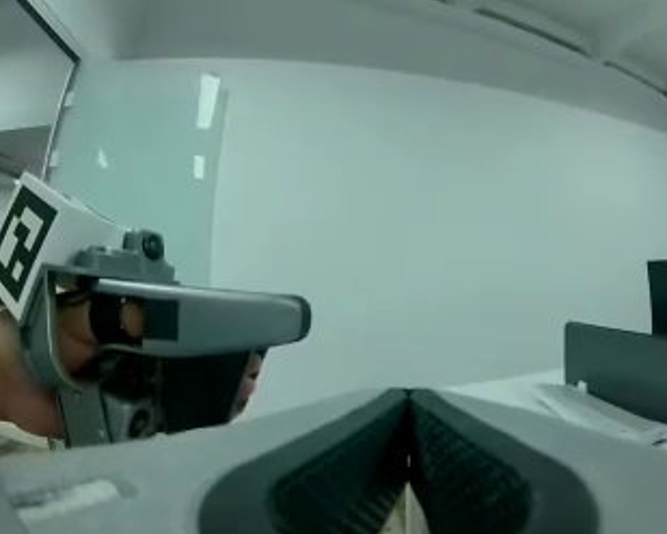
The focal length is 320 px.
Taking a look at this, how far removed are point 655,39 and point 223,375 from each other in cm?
422.9

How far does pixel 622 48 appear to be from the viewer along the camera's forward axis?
6.106 feet

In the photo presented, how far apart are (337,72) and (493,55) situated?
133.5 centimetres

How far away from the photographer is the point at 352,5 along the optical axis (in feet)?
6.675

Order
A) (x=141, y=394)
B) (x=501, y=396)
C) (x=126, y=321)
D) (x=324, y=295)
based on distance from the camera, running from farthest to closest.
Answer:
1. (x=324, y=295)
2. (x=501, y=396)
3. (x=141, y=394)
4. (x=126, y=321)

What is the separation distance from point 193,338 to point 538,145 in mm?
2576

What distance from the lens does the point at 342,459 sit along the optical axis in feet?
0.260

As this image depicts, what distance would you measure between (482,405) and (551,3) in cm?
348.6

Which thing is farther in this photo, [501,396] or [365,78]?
[365,78]

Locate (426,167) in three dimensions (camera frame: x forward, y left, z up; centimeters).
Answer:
(191.1, -57.1, 62.4)

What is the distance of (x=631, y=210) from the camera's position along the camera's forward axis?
1998mm

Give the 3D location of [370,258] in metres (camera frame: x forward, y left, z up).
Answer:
(1.847, -0.205, 0.047)

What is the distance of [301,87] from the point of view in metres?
1.924

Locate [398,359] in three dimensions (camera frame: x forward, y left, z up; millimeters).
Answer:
(1815, -352, -535)

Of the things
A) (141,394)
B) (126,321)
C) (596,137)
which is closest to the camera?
(126,321)

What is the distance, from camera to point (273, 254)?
5.989 feet

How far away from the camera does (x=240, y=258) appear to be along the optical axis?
1.816m

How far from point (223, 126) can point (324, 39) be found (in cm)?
95.6

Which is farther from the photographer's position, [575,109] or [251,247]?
[575,109]

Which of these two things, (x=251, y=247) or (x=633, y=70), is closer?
(x=251, y=247)

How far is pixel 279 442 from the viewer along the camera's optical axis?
0.076m

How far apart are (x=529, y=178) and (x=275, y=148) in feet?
5.719

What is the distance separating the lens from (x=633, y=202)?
200.6 cm
